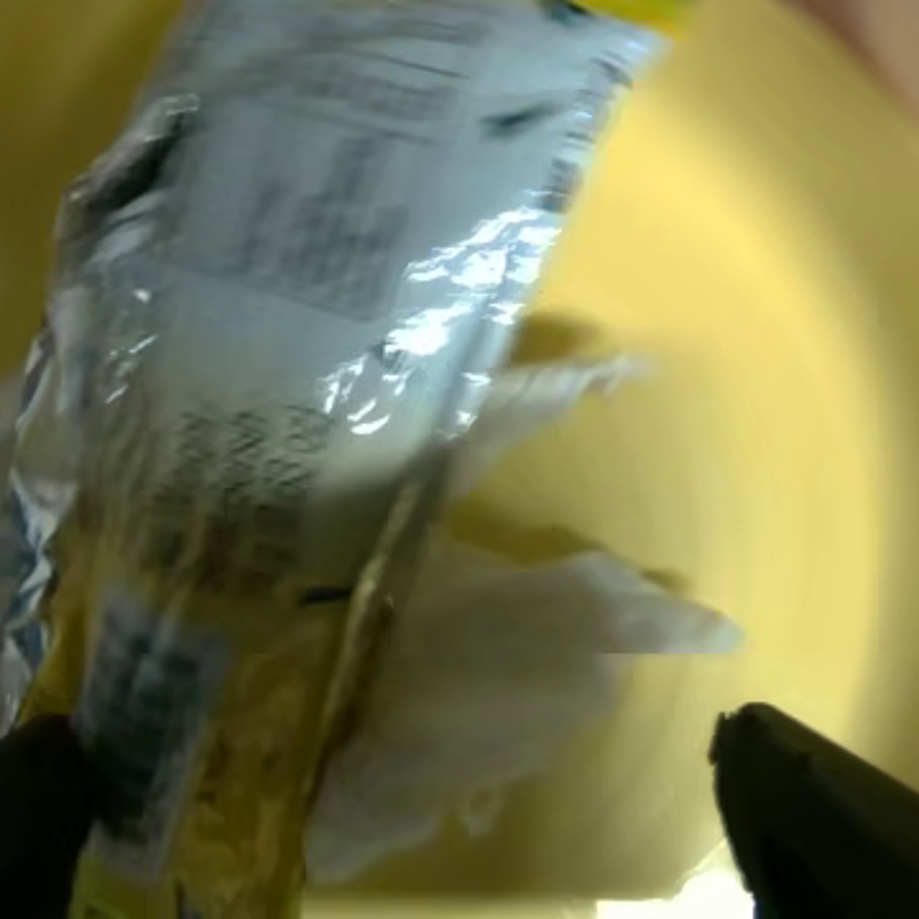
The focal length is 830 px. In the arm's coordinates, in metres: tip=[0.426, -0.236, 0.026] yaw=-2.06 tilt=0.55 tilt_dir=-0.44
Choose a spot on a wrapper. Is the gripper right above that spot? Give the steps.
Wrapper: at (231, 547)
Where the gripper would land: (391, 722)
Offset right in the picture ≈ -0.014 m
Offset up in the picture ≈ 0.023 m
Picture right, in the arm's axes = (cos(yaw), sin(yaw)) = (cos(-2.06), sin(-2.06)) = (-0.470, -0.883)
Picture up, in the arm's axes = (-sin(yaw), cos(yaw)) = (0.883, -0.470)
Move = offset right × picture right + offset up × picture up = -0.014 × (-0.470, -0.883) + 0.023 × (0.883, -0.470) = (0.027, 0.002) m
New position = tip + move = (0.426, -0.236) + (0.027, 0.002) = (0.453, -0.234) m
Distance to move = √(0.027² + 0.002²) = 0.027 m
Lined up (within 0.02 m)? 0.027 ≥ 0.02, so no
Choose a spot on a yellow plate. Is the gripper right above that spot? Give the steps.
Yellow plate: at (828, 470)
Where the gripper would land: (391, 722)
Offset right in the picture ≈ 0.060 m
Offset up in the picture ≈ 0.034 m
Picture right, in the arm's axes = (cos(yaw), sin(yaw)) = (cos(-2.06), sin(-2.06)) = (-0.470, -0.883)
Picture up, in the arm's axes = (-sin(yaw), cos(yaw)) = (0.883, -0.470)
Move = offset right × picture right + offset up × picture up = 0.060 × (-0.470, -0.883) + 0.034 × (0.883, -0.470) = (0.002, -0.069) m
New position = tip + move = (0.426, -0.236) + (0.002, -0.069) = (0.428, -0.305) m
Distance to move = √(0.002² + (-0.069)²) = 0.069 m
Lined up (within 0.02 m)? 0.069 ≥ 0.02, so no
